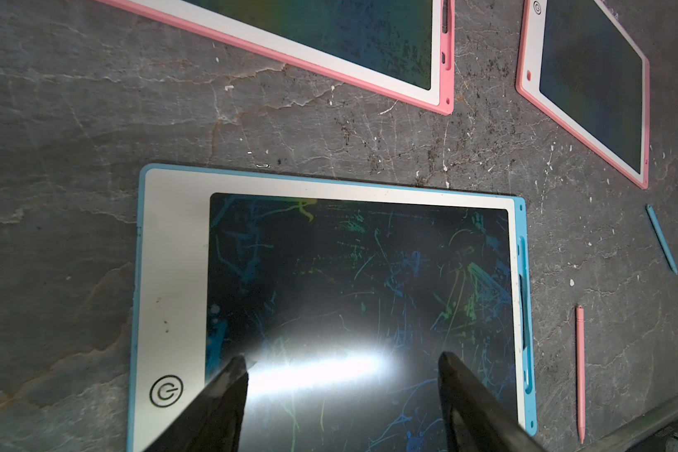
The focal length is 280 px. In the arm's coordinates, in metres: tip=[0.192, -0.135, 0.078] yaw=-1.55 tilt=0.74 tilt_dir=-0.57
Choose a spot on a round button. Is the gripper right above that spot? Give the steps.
Round button: pixel (168, 387)
Spot straight below the gripper: (290, 332)
Gap right in the image ≈ -0.056 m
Gap up in the image ≈ -0.016 m
Image right, in the arm's axes = (cos(yaw), sin(yaw)) = (cos(-1.55), sin(-1.55)) = (0.021, -1.000)
Image up, in the arm's axes = (-sin(yaw), cos(yaw)) = (1.000, 0.021)
Move = gap right * image right + gap up * image up = -0.056 * (0.021, -1.000) + (-0.016) * (1.000, 0.021) = (-0.017, 0.056) m
Goal = tip + move = (0.192, -0.135) + (-0.017, 0.056) = (0.175, -0.079) m
Distance to move = sqrt((-0.017)^2 + 0.056^2) = 0.059 m
Lined up (within 0.02 m)? 0.059 >= 0.02, so no
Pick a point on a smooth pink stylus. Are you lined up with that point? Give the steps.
Smooth pink stylus: pixel (580, 309)
Spot straight below the gripper: (290, 332)
Gap right in the image ≈ 0.295 m
Gap up in the image ≈ -0.011 m (measured in the arm's xy plane; from this camera angle, the point appears above the landing spot)
Image right, in the arm's axes = (cos(yaw), sin(yaw)) = (cos(-1.55), sin(-1.55)) = (0.021, -1.000)
Image up, in the arm's axes = (-sin(yaw), cos(yaw)) = (1.000, 0.021)
Move = gap right * image right + gap up * image up = 0.295 * (0.021, -1.000) + (-0.011) * (1.000, 0.021) = (-0.005, -0.295) m
Goal = tip + move = (0.192, -0.135) + (-0.005, -0.295) = (0.187, -0.430) m
Distance to move = sqrt((-0.005)^2 + (-0.295)^2) = 0.295 m
Lined up (within 0.02 m)? 0.295 >= 0.02, so no
